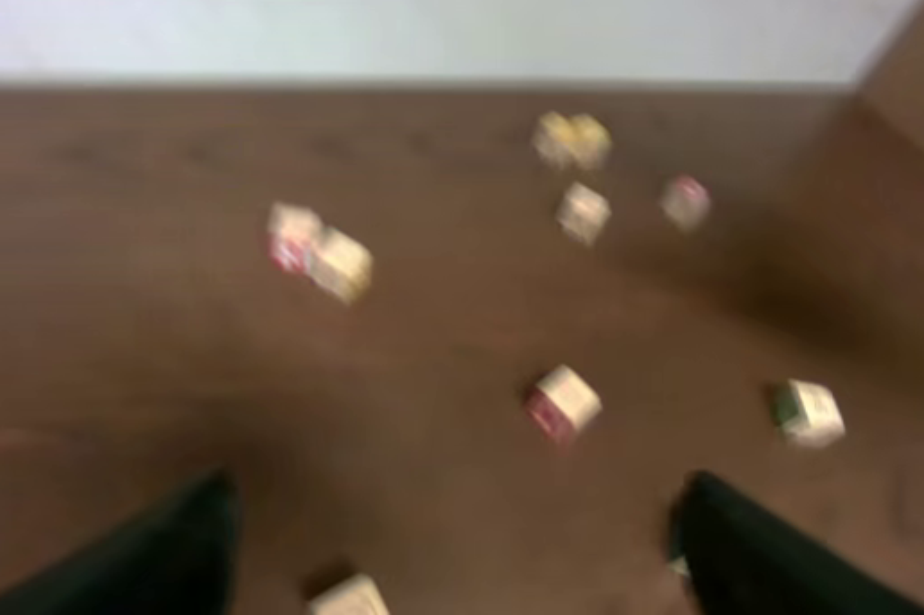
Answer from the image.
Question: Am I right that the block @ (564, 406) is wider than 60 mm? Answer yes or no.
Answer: No.

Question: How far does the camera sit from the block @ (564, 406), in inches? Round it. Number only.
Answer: 15

